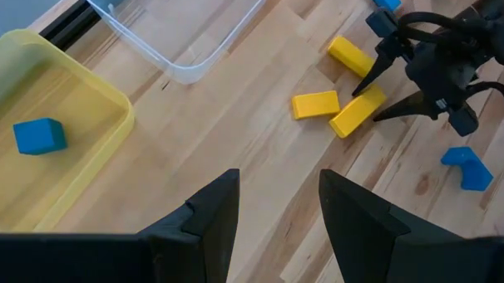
What advance is still needed to bring the fingertips level with the blue cube at pixel 39,136, in mm? Leave out the unit.
=> 144
Please tell me the depth of the yellow bin at pixel 83,109 as seen from the camera. [mm] Leave out the unit.
=> 298
Is the blue cube at pixel 39,136 on the left or right of the gripper as seen in the photo?
=> left
How far left or right of the fingertips is the yellow bin at pixel 83,109, in mm?
=> left by 207
